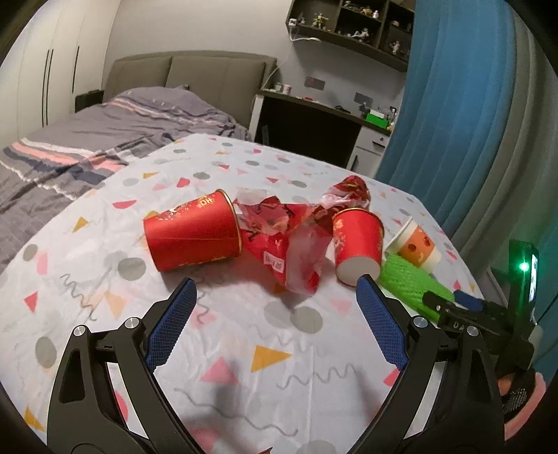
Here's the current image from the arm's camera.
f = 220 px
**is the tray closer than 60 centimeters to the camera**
I can't find the tray in this picture.

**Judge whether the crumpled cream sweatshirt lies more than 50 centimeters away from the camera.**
I'd need a view that shows the crumpled cream sweatshirt, and this one doesn't.

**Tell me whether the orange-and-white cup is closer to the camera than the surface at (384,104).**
Yep

